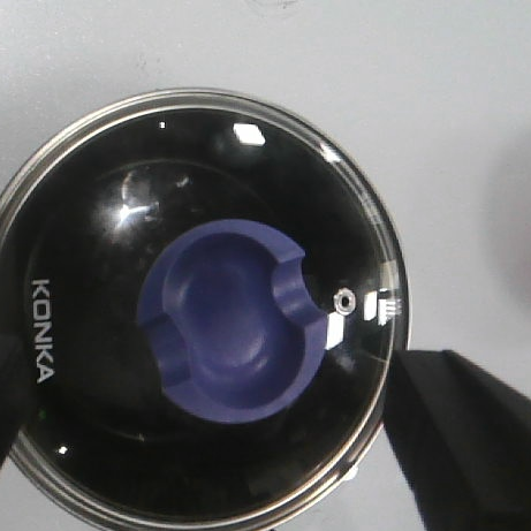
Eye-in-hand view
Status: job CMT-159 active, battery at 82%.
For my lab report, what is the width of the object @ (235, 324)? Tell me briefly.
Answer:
The object @ (235, 324) has a width of 53 mm.
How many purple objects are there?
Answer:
Just one.
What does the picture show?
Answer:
A round, dark, glossy lid-like object with a metal rim sits on a pale surface, with a rounded, hollowed piece at its middle and dark gripper parts at the photo's edges.
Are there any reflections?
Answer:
Yes, bright light reflections show on the glossy dark surface.
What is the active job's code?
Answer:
The active job's code is CMT-159.
